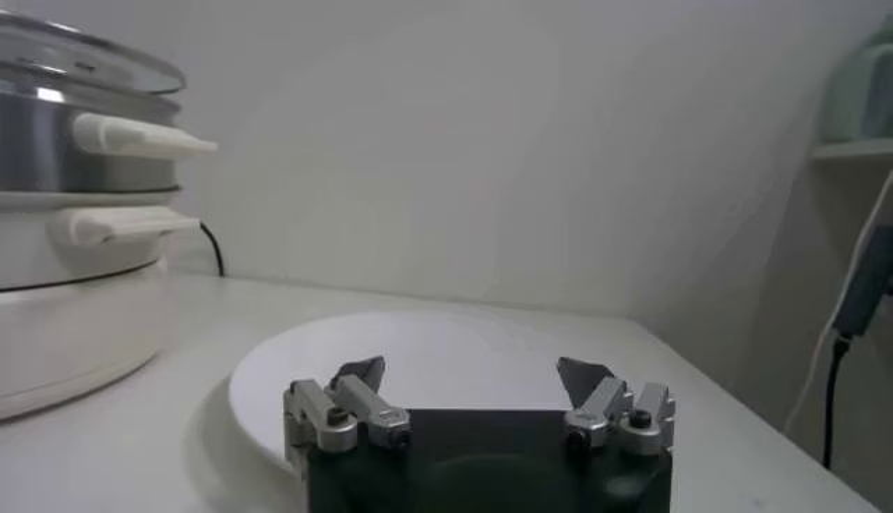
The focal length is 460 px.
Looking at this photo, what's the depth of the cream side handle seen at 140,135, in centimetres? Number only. 29.0
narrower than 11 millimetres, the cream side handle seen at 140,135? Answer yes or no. no
